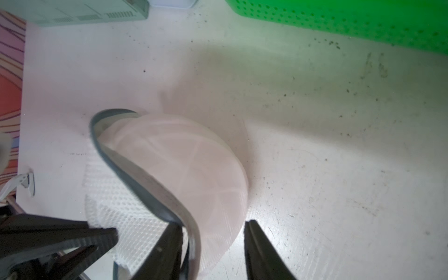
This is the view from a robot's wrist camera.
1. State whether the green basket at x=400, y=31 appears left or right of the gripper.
right
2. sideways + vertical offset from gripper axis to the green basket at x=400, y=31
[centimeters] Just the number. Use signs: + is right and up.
14.0, 10.3
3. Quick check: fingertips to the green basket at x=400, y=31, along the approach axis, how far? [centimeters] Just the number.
8.1
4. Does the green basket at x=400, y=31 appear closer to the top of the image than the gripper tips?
yes
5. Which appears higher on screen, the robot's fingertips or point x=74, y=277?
the robot's fingertips
